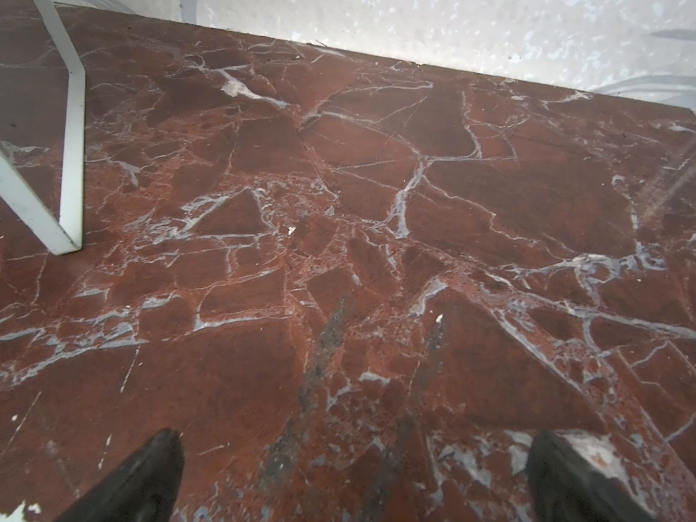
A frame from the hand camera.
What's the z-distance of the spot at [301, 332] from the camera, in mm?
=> About 185 millimetres.
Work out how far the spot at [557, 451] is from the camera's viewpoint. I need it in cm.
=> About 8.3 centimetres.
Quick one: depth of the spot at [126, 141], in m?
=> About 0.259 metres.
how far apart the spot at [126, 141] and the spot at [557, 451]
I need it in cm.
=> About 30.4 centimetres.
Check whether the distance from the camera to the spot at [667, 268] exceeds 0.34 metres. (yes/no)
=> No.
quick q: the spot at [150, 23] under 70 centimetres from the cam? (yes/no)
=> Yes.
